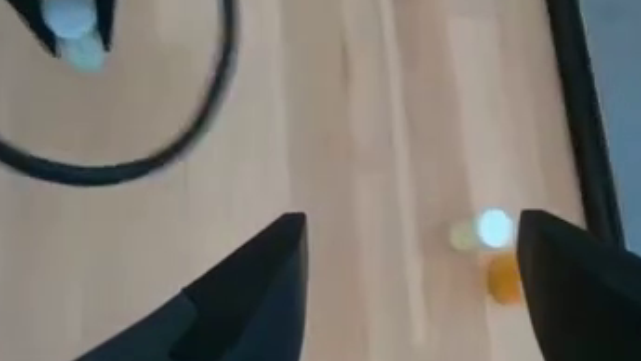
### Please tell me the depth of pixel <506, 255> as seen from the camera. Reply in plain English.
Estimated at 17.8 in.

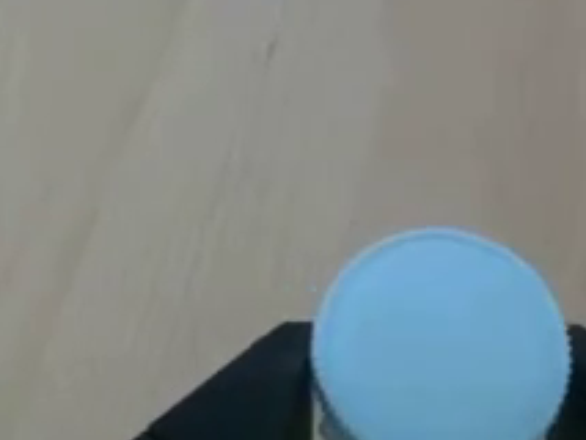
### Please tell me the depth of the white-capped bottle at <438, 353> as seen from the camera. Reply in plain English.
Estimated at 3.6 in.

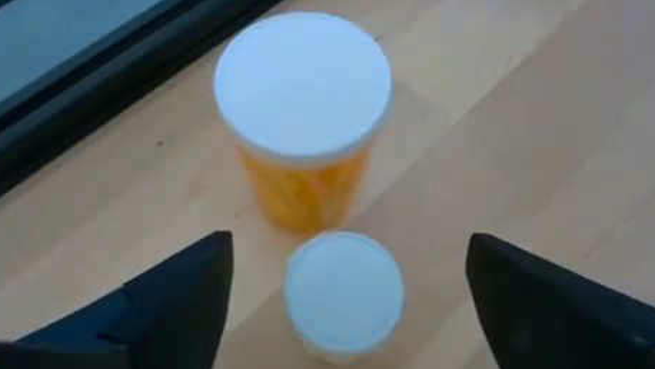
### Please tell me the depth of the larger orange bottle at <303, 112> as seen from the camera. Reply in plain English.
Estimated at 4.5 in.

